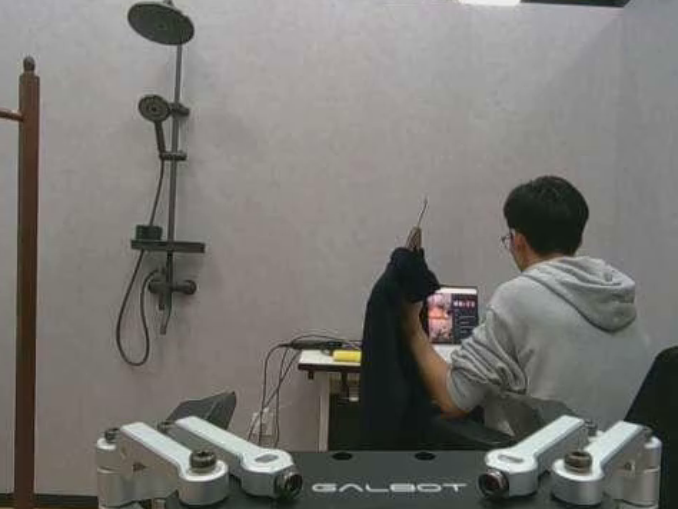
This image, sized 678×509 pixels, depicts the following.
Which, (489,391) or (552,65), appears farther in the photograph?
(552,65)

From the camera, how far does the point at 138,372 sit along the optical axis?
2.216m

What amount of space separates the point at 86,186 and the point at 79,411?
0.898m

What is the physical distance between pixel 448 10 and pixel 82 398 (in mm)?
2114

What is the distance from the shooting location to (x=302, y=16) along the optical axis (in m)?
2.246

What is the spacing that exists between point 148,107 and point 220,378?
1.062 metres

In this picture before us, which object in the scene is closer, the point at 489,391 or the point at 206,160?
the point at 489,391

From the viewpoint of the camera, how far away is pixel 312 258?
2.227 meters

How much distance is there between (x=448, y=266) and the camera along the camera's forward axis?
222.4 cm

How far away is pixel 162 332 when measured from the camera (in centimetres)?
213.3

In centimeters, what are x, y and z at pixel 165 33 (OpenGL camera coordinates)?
(-59.5, 75.8, -194.0)

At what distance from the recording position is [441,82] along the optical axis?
2.240 m

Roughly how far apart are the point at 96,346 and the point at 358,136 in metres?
1.337

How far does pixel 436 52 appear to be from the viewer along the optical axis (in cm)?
224.2

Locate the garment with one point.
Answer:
(394, 345)

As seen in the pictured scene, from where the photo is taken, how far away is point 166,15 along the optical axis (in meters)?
1.854

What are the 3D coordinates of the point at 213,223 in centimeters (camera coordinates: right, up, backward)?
(-49.5, 12.1, -223.0)
